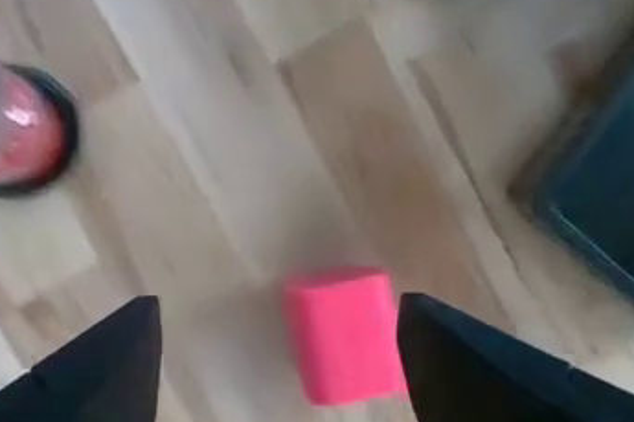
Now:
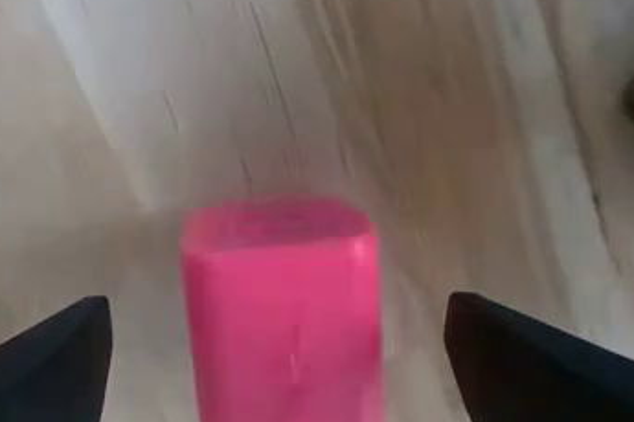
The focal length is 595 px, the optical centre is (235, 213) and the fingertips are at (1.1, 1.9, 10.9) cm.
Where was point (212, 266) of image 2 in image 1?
[310, 295]
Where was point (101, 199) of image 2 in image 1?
[231, 278]
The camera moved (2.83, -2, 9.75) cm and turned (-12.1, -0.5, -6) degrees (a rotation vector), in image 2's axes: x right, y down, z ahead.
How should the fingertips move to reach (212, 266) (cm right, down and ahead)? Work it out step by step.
Same point in image 1: (310, 295)
Lens distortion: small
With the camera's turn undone = (310, 295) rotated by (12.1, 0.5, 6) degrees = (312, 177)
Parallax in x = 312 - 212 = 100 px
Pixels from centre = 312 - 235 = 77 px
Depth = (focal length · move right - pixels from centre · move ahead) / parallax = (595 · 2.83 - 77 · 9.75) / 100 = (1683.85 - 750.75) / 100 = 933.1 / 100 = 9.3 cm
Right of the camera = (x - centre x) · depth / focal length = (212 - 235) · 9.3 / 595 = -0.4 cm
Down from the camera = (y - centre y) · depth / focal length = (266 - 213) · 9.3 / 595 = 0.8 cm
Offset = (right, down, depth) - fingertips = (-0.4, 0.8, 9.3) - (1.1, 1.9, 10.9) = (-1.5, -1.1, -1.6) cm
Between the fingers? maybe
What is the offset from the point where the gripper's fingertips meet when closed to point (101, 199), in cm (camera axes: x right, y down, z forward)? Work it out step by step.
Same point in image 1: (231, 278)
Lens distortion: small
With the camera's turn undone = (231, 278) rotated by (12.1, 0.5, 6) degrees = (236, 152)
Parallax in x = 236 - 101 = 135 px
Pixels from centre = 236 - 235 = 1 px
Depth = (focal length · move right - pixels from centre · move ahead) / parallax = (595 · 2.83 - 1 · 9.75) / 135 = (1683.85 - 9.75) / 135 = 1674.1 / 135 = 12.4 cm
Right of the camera = (x - centre x) · depth / focal length = (101 - 235) · 12.4 / 595 = -2.8 cm
Down from the camera = (y - centre y) · depth / focal length = (199 - 213) · 12.4 / 595 = -0.3 cm
Offset = (right, down, depth) - fingertips = (-2.8, -0.3, 12.4) - (1.1, 1.9, 10.9) = (-3.9, -2.2, 1.5) cm
Between the fingers? no
